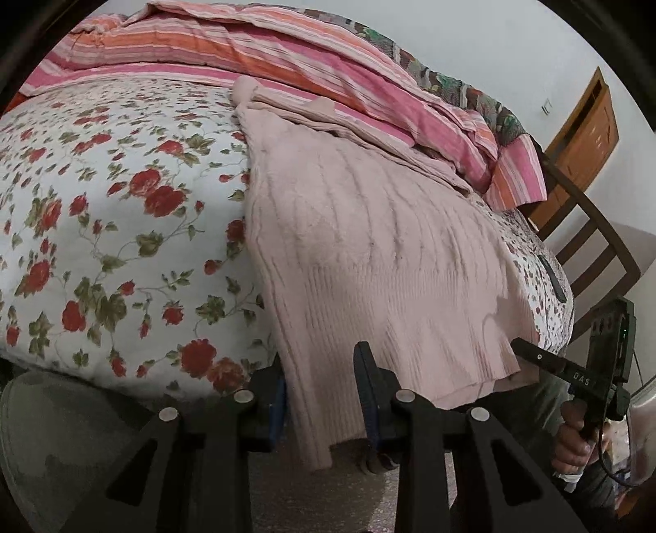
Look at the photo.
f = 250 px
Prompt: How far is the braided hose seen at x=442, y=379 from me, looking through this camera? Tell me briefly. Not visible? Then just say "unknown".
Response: unknown

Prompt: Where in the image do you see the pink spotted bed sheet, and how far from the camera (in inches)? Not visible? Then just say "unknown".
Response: unknown

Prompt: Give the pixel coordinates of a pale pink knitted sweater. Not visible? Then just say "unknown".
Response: x=369, y=246

